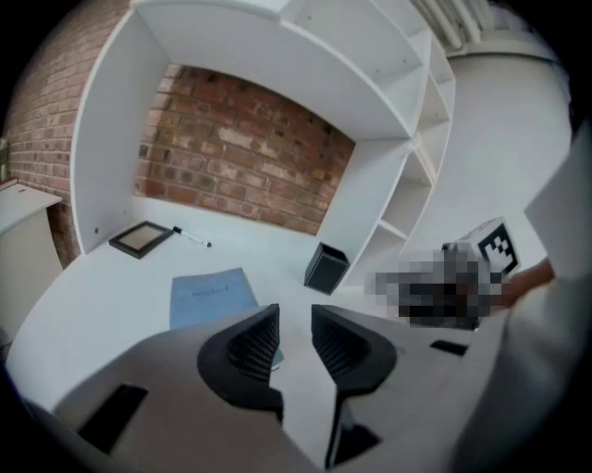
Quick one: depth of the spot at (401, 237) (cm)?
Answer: About 47.5 cm.
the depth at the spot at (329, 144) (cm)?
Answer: 50.8 cm from the camera.
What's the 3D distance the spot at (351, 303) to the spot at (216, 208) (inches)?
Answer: 22.6 in
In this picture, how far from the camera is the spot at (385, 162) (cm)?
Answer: Roughly 34.8 cm from the viewpoint.
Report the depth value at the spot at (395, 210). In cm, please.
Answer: About 55.4 cm from the camera.
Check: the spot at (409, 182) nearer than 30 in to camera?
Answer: Yes
